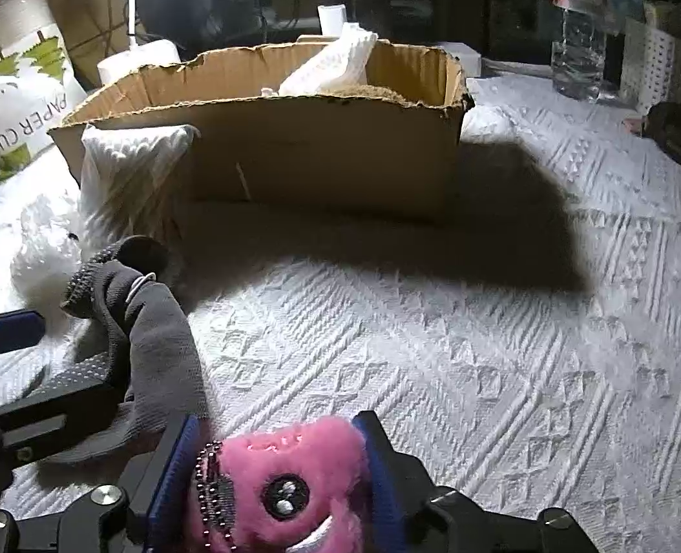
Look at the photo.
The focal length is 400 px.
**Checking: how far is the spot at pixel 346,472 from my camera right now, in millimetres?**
90 mm

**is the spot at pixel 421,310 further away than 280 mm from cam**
nope

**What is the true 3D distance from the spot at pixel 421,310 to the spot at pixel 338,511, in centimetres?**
10.2 cm

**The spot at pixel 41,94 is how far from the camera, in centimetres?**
30.6 cm

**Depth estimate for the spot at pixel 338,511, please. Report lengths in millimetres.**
82 mm

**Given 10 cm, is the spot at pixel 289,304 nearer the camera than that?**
nope

